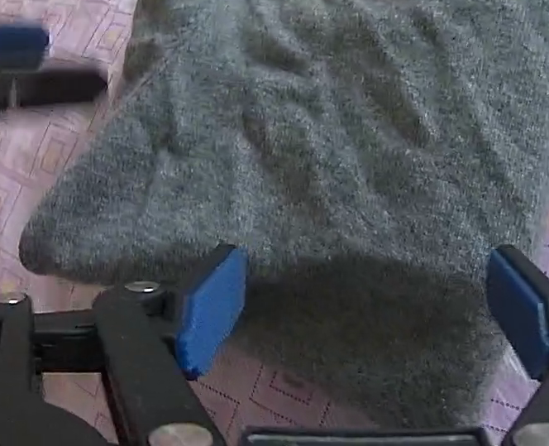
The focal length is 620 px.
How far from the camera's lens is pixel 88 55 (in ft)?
1.254

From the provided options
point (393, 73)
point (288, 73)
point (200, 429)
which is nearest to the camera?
point (200, 429)

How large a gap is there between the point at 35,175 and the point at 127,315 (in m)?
0.307

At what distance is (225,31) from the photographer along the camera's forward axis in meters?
0.257

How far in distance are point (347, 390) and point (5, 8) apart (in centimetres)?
45.1

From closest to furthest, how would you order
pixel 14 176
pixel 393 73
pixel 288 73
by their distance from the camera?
pixel 393 73 → pixel 288 73 → pixel 14 176

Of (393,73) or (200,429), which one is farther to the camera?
(393,73)

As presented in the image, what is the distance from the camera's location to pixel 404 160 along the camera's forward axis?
0.194 m

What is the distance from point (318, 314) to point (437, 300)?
0.043 meters

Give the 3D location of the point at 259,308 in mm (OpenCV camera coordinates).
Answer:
(-6, 30, 220)

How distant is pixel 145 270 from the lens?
0.229m

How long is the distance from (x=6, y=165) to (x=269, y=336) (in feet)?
0.855

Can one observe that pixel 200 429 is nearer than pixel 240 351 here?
Yes

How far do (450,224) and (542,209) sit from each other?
0.110 ft

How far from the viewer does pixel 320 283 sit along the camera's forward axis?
201 millimetres

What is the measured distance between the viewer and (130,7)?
380 millimetres

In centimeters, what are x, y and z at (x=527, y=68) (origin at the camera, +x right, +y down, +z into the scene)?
(8.3, -5.0, 18.7)

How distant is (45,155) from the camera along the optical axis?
1.212ft

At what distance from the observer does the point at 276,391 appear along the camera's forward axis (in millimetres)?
242

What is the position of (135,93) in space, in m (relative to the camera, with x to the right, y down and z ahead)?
(-0.063, -0.056, 0.269)

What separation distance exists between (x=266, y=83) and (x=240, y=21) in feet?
0.129

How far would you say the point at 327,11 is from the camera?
23.7 centimetres

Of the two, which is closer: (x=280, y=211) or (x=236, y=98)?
(x=280, y=211)
